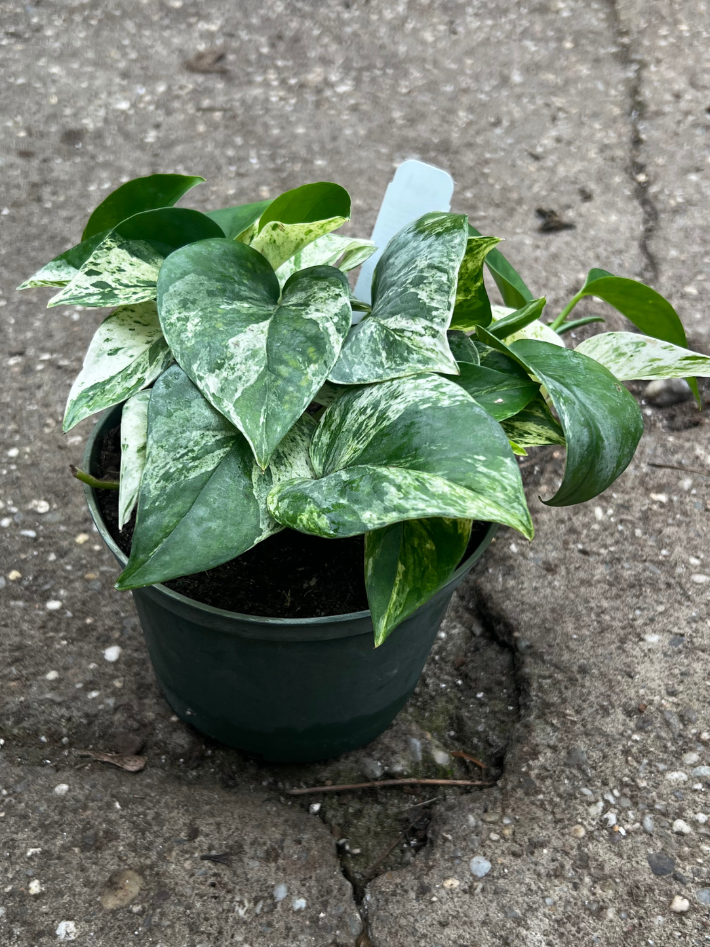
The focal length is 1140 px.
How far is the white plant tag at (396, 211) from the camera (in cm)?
44.4
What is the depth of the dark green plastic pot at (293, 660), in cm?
47.2
